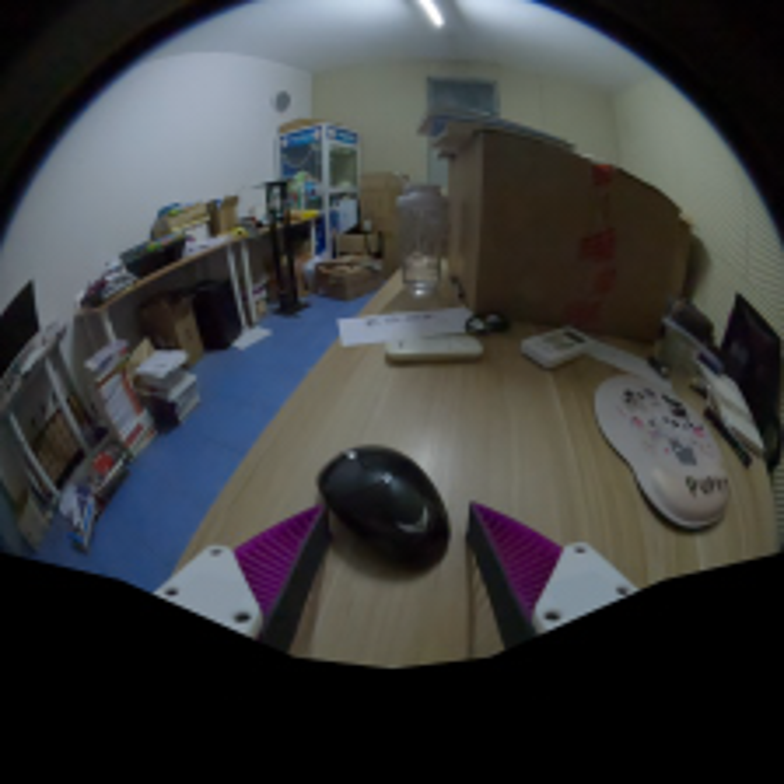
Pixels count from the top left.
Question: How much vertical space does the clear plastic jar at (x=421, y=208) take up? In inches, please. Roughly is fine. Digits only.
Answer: 8

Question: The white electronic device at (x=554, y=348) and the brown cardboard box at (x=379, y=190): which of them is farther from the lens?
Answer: brown cardboard box

